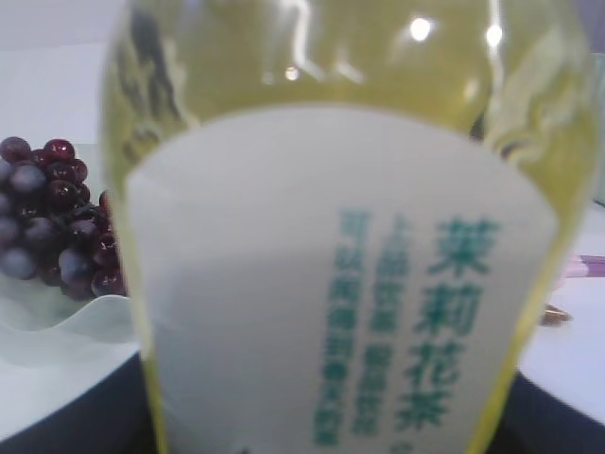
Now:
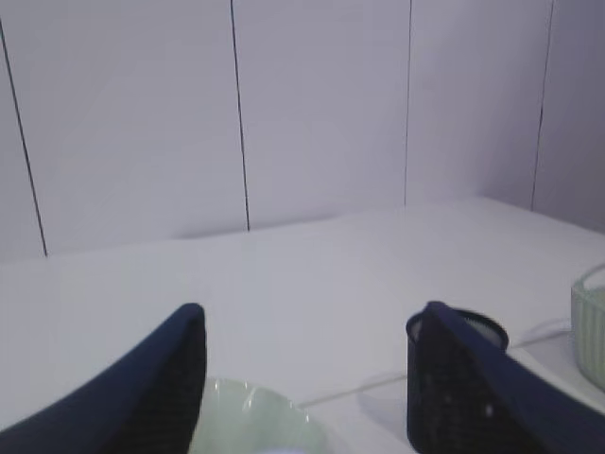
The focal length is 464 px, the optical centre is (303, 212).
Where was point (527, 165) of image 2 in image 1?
out of view
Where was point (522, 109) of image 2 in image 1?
out of view
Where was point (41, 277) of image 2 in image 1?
out of view
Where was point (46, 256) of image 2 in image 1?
out of view
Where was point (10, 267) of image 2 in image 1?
out of view
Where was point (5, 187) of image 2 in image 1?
out of view
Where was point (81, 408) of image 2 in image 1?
on the gripper
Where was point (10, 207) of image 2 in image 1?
out of view
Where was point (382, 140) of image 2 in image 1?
out of view
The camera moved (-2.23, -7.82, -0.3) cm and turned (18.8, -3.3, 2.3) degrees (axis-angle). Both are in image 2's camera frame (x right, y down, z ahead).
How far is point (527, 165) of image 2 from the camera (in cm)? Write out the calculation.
Match in image 1: out of view, so can't triangulate
Estimated depth ≈ 105.3 cm
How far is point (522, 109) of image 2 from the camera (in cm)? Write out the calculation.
Match in image 1: out of view, so can't triangulate
Estimated depth ≈ 99.5 cm
